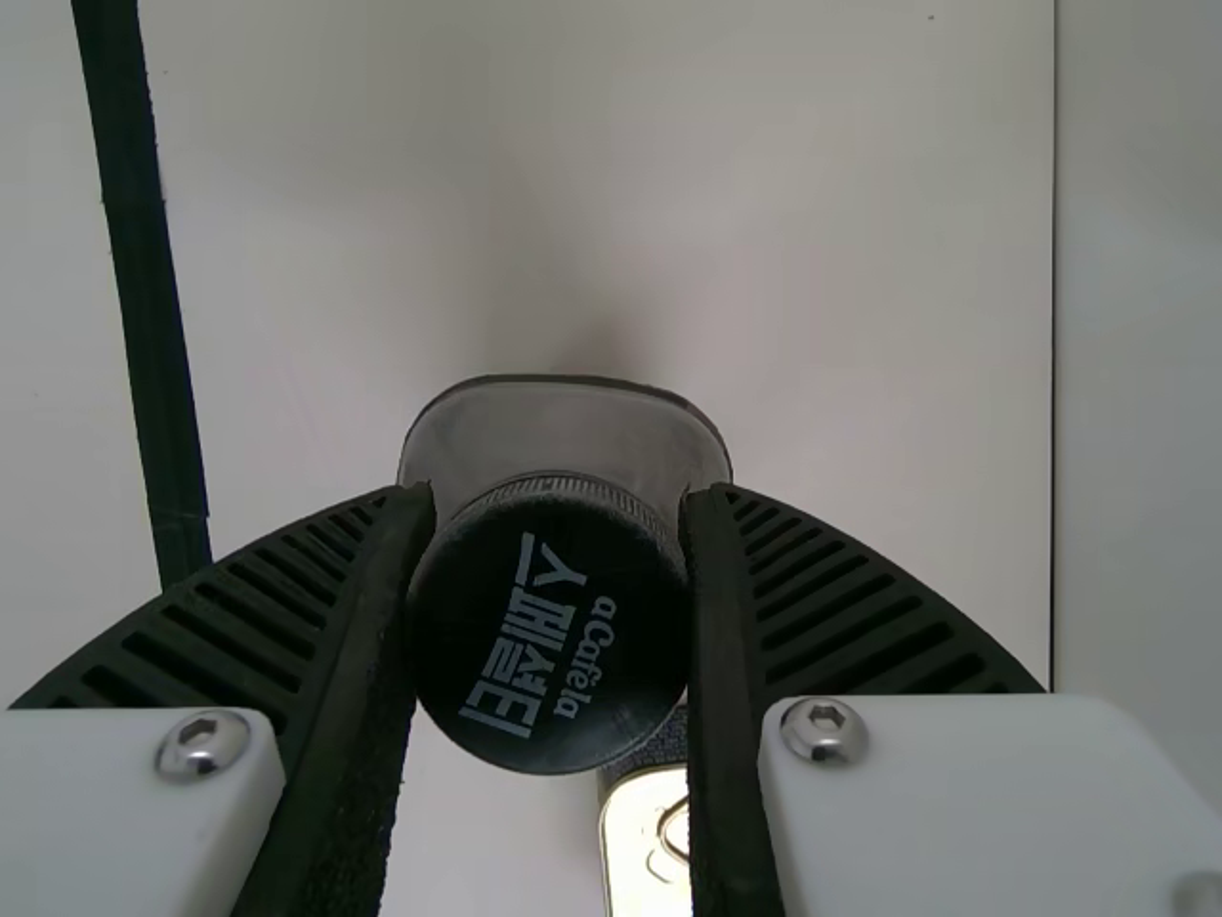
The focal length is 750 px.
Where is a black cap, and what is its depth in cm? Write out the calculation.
Location: (548, 640)
Edges: (548, 476), (548, 772)
Span in pixels = 772 − 476 = 296 px
Physical span ≈ 3.9 cm
Distance from the camera = focal length × physical span / span in pixels = 750 × 3.9 / 296 = 9.9 cm
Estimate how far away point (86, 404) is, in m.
0.248
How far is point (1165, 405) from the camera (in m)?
0.224
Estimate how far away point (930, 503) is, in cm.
26.9
